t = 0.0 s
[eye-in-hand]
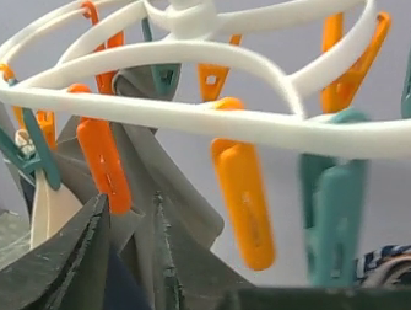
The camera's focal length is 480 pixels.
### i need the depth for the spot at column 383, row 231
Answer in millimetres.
527mm

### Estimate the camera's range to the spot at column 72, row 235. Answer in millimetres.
108mm

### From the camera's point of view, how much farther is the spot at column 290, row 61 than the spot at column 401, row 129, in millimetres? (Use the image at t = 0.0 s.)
325mm

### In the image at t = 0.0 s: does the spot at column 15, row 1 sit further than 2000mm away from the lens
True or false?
False

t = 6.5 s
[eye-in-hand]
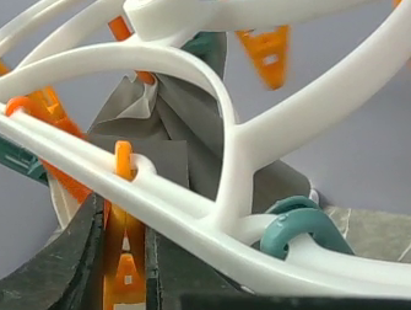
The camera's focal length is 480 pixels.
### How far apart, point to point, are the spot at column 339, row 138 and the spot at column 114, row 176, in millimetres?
473mm

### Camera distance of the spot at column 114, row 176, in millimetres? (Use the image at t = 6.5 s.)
114mm

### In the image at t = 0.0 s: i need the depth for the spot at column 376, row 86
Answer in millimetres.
449mm

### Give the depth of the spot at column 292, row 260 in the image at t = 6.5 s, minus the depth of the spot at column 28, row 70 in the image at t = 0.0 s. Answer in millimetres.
-587mm

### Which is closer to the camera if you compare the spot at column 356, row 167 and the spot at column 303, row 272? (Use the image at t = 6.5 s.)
The spot at column 303, row 272

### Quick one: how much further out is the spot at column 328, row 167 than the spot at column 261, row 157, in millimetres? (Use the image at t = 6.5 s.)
490mm

